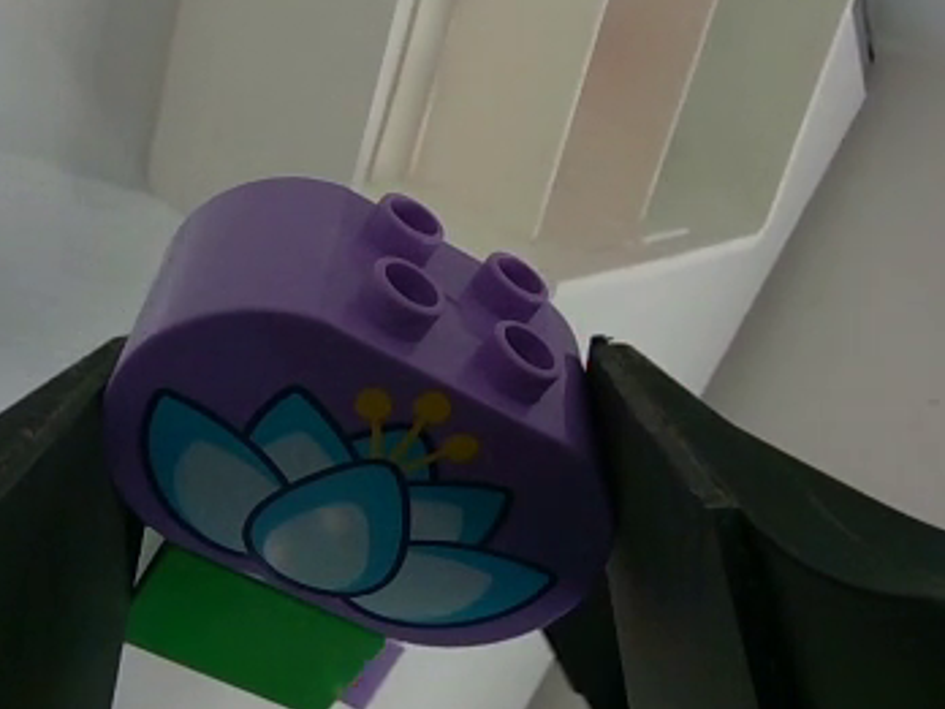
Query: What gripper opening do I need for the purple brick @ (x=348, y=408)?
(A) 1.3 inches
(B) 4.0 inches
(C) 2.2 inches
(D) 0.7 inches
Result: C
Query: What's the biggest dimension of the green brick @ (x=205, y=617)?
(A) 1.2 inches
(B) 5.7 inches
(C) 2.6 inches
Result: A
